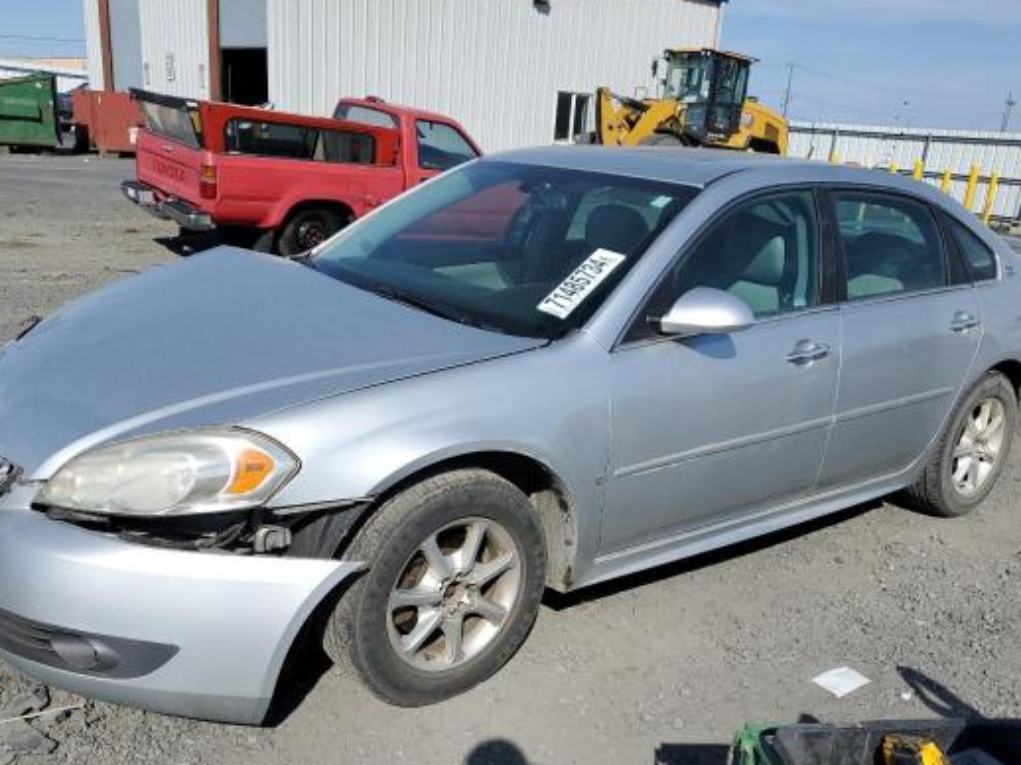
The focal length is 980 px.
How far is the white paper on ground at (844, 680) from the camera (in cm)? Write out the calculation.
Edges: (811, 681), (870, 681)
Real size ≈ 20.1 cm
Size in the image = 870 − 811 = 59 px
Distance = focal length × real size / size in the image = 980 × 20.1 / 59 = 333.9 cm
